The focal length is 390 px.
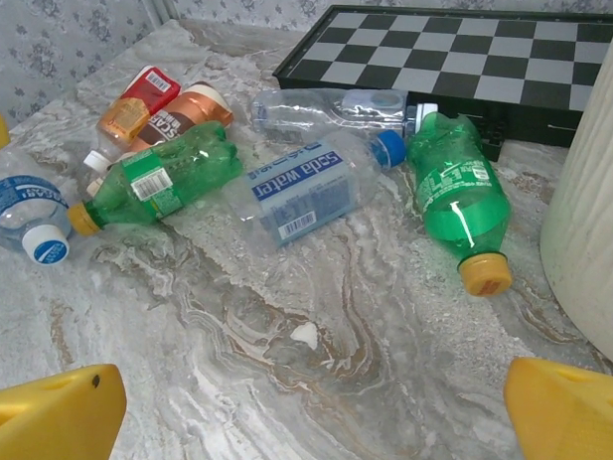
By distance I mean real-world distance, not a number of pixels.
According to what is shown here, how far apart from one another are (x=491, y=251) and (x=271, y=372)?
0.555ft

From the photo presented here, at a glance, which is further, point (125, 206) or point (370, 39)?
point (370, 39)

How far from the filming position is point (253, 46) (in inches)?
23.01

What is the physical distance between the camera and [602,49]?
1.241ft

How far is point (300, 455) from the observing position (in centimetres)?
23.5

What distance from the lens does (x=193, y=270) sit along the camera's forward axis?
33.6cm

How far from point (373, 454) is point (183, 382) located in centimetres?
13.8

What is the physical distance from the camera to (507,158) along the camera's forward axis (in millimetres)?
363

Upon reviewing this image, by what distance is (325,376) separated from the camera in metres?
0.26

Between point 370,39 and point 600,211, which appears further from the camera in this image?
point 370,39

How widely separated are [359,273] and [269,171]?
4.31 inches

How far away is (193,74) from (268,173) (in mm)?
329

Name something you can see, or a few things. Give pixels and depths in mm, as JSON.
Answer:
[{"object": "plastic bottles", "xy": [300, 189], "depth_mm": 302}]

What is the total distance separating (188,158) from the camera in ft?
1.16

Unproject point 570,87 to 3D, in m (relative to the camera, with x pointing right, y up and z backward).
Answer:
(0.241, 0.130, -0.350)

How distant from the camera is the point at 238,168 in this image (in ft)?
1.27

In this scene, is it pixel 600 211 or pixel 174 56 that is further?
pixel 174 56

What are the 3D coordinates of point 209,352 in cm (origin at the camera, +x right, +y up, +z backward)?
(-7.2, -9.1, -28.6)
